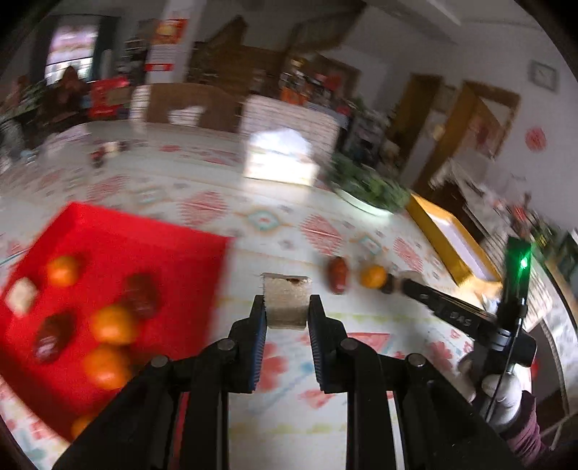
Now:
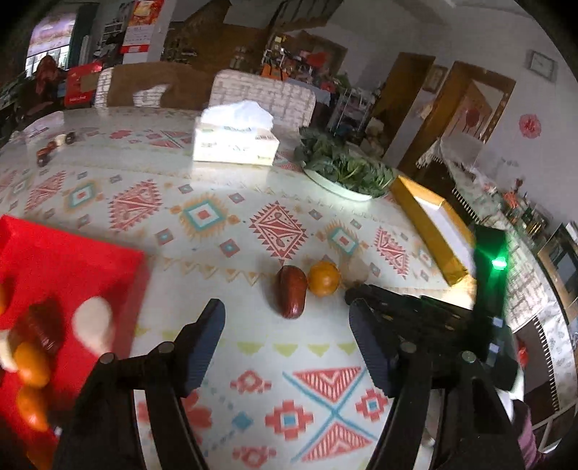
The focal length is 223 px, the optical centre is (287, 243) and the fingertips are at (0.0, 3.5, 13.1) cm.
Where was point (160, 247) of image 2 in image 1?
[235, 241]
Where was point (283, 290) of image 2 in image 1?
[334, 272]
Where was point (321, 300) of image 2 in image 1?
[358, 285]
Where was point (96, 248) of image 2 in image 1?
[188, 234]
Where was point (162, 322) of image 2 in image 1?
[245, 295]
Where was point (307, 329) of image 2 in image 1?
[350, 304]
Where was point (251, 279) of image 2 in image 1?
[306, 267]
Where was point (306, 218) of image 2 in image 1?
[341, 227]
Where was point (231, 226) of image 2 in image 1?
[286, 229]
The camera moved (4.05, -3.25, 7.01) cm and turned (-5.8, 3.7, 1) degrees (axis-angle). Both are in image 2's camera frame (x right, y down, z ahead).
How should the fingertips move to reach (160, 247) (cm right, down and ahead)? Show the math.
In image 1: (235, 241)
Lens distortion: too large to triangulate
Depth ≈ 19.4 cm
Right of the camera ≈ -12.5 cm
Down from the camera ≈ 0.4 cm
From the fingertips = (right, down, depth) - fingertips = (-12.5, 0.4, 19.4) - (0.0, 3.5, 13.1) = (-12.5, -3.1, 6.3) cm
Between the fingers? no
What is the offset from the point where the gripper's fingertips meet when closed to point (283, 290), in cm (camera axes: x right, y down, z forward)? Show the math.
In image 1: (334, 272)
Lens distortion: small
With the camera's turn undone = (334, 272) rotated by (5.8, -3.7, -1) degrees = (319, 248)
Disparity in y = 248 - 290 = -42 px
Pixels from centre = 248 - 243 = 5 px
Depth = (focal length * move down - pixels from centre * move ahead) / disparity = (223 * (-3.25) - 5 * 7.01) / (-42) = (-724.75 - 35.05) / (-42) = -759.8 / (-42) = 18.1 cm
Right of the camera = (x - centre x) * depth / focal length = (283 - 287) * 18.1 / 223 = -0.3 cm
Down from the camera = (y - centre y) * depth / focal length = (290 - 243) * 18.1 / 223 = 3.8 cm
From the fingertips = (right, down, depth) - fingertips = (-0.3, 3.8, 18.1) - (0.0, 3.5, 13.1) = (-0.3, 0.3, 5.0) cm
Between the fingers? no
